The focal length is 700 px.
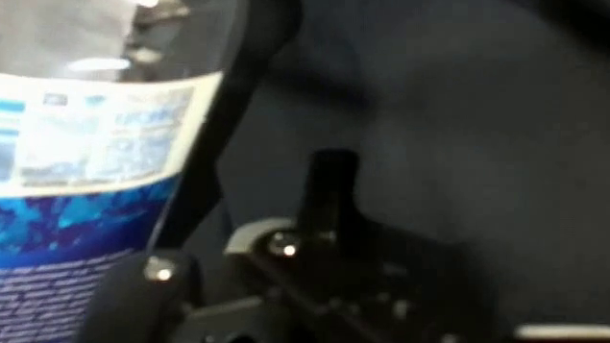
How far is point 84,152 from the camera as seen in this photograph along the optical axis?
0.16 m

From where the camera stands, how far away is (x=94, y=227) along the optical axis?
0.568ft

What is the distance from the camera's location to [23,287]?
0.585ft

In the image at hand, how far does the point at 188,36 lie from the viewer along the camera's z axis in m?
0.15

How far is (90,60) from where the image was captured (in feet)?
0.49

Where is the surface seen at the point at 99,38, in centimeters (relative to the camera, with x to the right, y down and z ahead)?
(-4.1, -2.7, 14.8)

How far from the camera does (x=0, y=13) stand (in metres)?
0.14

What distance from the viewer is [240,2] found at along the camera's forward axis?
0.515 ft

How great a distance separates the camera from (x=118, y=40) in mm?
149

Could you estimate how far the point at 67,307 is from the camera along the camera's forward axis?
0.618ft
